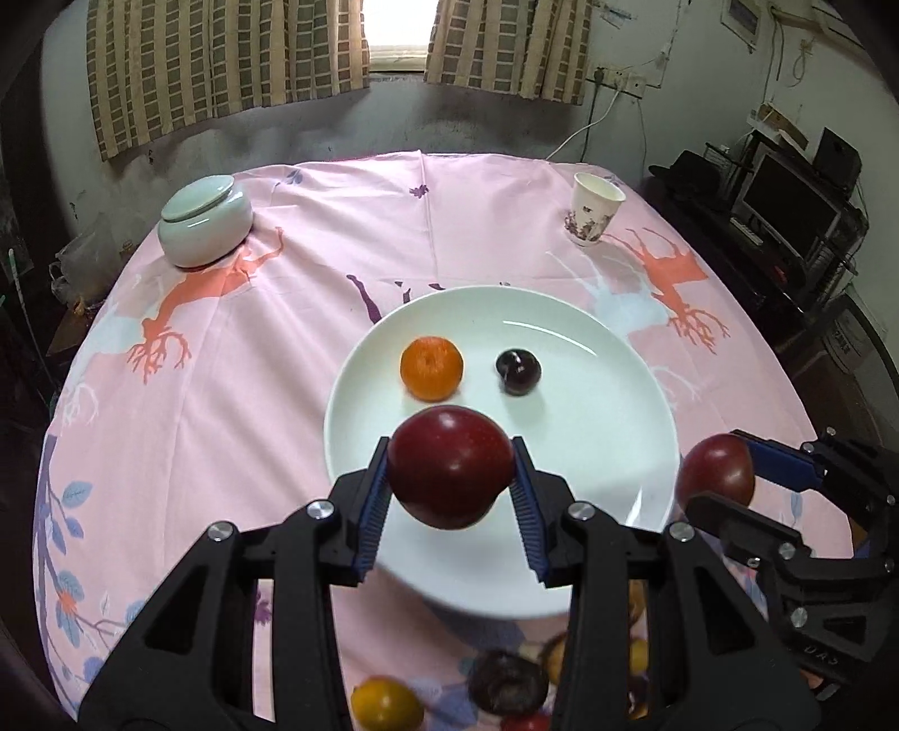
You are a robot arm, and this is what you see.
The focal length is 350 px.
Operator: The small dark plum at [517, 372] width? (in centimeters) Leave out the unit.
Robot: 3.2
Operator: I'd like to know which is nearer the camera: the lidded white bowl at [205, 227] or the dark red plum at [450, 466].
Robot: dark red plum
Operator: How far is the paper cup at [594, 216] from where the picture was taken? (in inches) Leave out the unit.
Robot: 15.1
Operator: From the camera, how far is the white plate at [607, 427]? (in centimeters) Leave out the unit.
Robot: 25.3
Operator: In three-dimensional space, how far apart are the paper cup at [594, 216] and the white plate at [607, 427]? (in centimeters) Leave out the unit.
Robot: 27.2
